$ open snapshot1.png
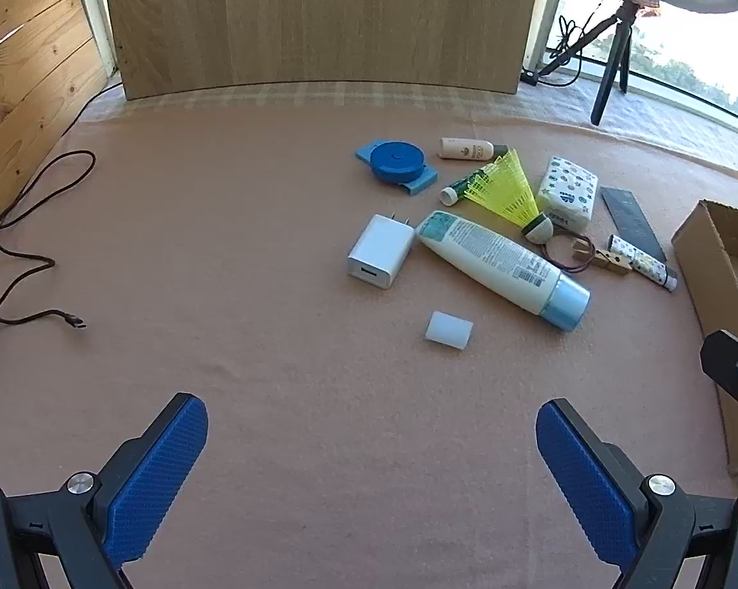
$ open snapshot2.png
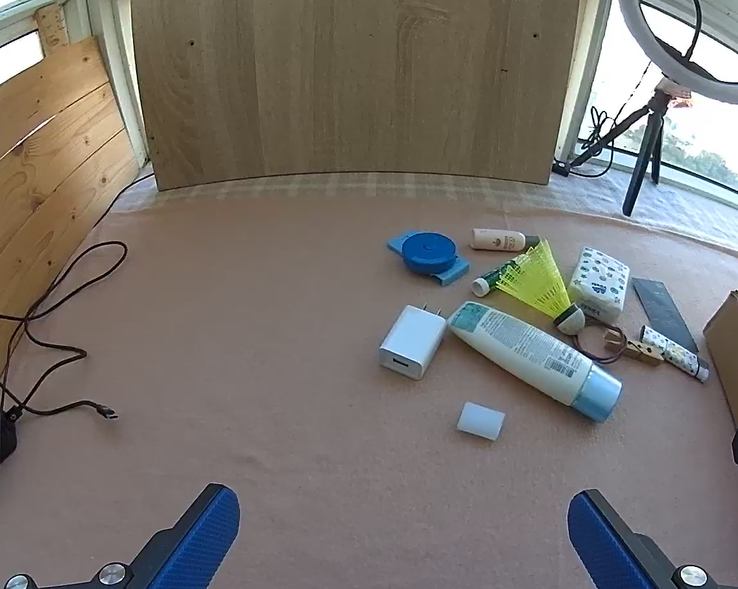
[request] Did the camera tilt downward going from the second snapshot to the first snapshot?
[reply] Yes.
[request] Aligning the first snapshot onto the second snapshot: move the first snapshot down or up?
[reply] Down.
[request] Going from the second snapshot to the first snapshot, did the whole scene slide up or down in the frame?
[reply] Up.
